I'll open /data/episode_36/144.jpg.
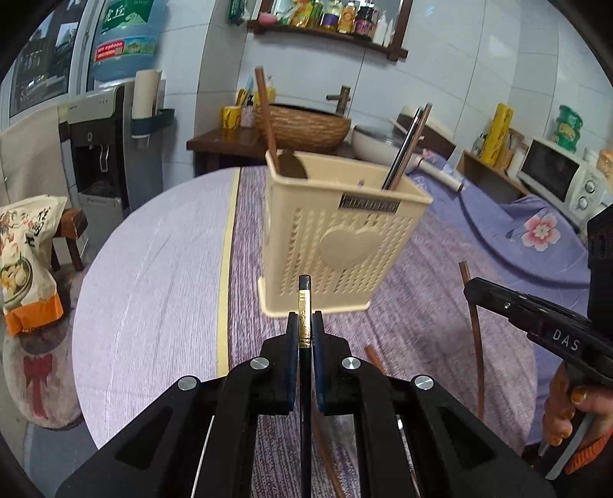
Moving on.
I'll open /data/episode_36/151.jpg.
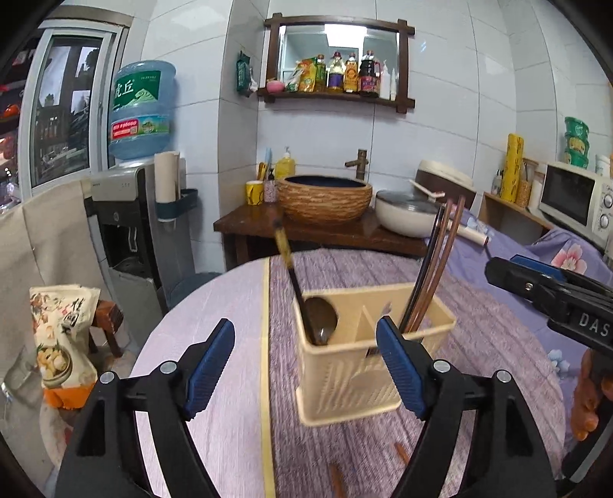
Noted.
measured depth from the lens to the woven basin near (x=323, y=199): 30 inches.
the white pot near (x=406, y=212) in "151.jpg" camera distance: 29 inches.
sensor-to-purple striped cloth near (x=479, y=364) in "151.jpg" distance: 11 inches.
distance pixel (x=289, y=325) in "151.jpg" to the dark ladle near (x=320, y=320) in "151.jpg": 7 inches.
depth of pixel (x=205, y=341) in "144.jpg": 8 inches.
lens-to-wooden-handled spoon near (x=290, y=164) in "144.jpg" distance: 8 inches.
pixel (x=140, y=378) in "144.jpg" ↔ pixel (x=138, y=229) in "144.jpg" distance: 10 inches.
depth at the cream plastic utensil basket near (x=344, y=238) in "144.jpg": 7 inches.
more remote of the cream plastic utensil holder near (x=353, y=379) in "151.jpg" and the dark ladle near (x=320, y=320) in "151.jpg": The dark ladle.
